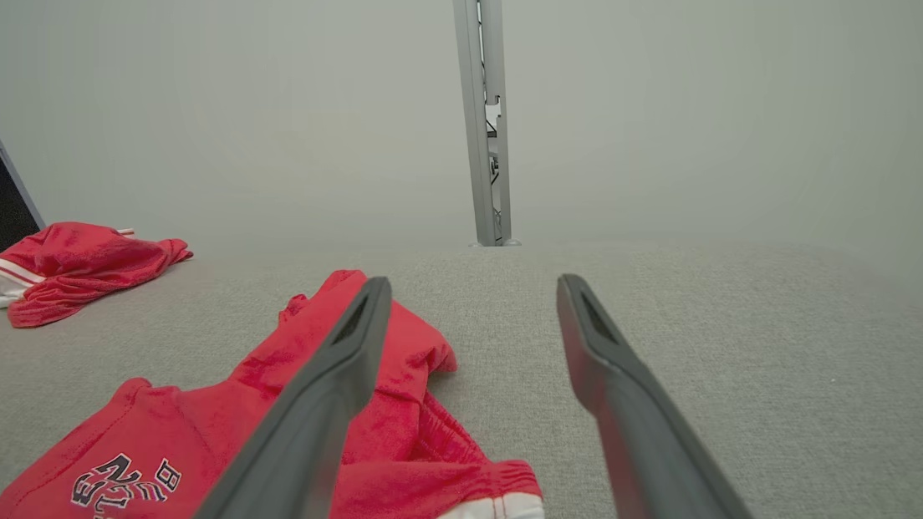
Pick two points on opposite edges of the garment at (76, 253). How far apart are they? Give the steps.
Physical size ≈ 8.7 cm
Edge pixels: (63, 222), (97, 298)
Size in the image = sqrt((97 - 63)^2 + (298 - 222)^2) = 83 px
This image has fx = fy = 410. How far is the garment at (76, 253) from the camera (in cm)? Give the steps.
Distance = focal length * physical size / size in the image = 410 * 8.7 / 83 = 43.0 cm
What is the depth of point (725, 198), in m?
0.713
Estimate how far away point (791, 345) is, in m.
0.285
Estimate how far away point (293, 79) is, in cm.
71.0
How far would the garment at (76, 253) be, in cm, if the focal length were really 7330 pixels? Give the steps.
Distance = focal length * physical size / size in the image = 7330 * 8.7 / 83 = 768.3 cm
